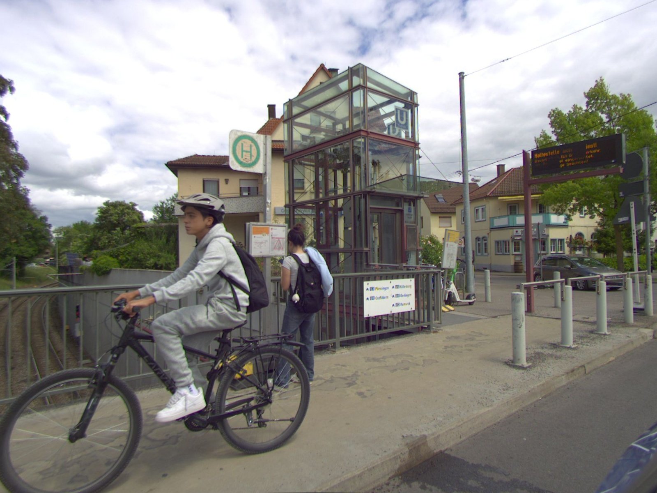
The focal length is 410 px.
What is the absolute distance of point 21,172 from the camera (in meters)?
26.0

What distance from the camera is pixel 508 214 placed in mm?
36988

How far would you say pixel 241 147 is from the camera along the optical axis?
4.18m

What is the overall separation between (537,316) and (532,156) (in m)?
3.49

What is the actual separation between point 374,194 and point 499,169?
131 feet

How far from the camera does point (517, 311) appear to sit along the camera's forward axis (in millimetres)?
9029

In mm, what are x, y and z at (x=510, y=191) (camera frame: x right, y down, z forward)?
(17008, -4936, 38494)

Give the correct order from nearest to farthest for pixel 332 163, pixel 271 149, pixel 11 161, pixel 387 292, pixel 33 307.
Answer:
1. pixel 33 307
2. pixel 271 149
3. pixel 387 292
4. pixel 332 163
5. pixel 11 161

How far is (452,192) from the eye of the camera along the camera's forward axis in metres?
55.4

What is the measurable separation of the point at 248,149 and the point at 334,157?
6670mm

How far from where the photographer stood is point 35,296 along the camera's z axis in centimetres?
333

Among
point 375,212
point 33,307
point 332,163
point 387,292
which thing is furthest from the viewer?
point 332,163

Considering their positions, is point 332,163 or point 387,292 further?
point 332,163

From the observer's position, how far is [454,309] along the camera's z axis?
8.96 m

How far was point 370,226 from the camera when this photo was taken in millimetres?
10384

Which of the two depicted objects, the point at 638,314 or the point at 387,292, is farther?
the point at 638,314

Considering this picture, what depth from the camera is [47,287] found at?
3.36m

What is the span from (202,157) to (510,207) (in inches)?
1108

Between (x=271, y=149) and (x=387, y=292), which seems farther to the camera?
(x=387, y=292)

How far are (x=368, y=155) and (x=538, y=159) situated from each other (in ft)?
12.6

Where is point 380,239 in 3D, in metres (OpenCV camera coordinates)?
(1.13, -0.15, 8.91)

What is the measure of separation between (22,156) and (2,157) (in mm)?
1123

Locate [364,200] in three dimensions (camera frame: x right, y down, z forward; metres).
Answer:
(0.74, -0.91, 8.42)
